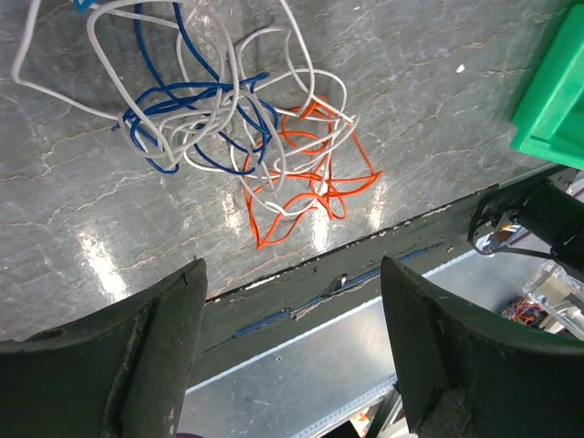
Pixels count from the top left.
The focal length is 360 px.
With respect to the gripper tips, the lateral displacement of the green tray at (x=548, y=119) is 21 centimetres to the right.
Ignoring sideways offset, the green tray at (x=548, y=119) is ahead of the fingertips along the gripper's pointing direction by 17 centimetres.
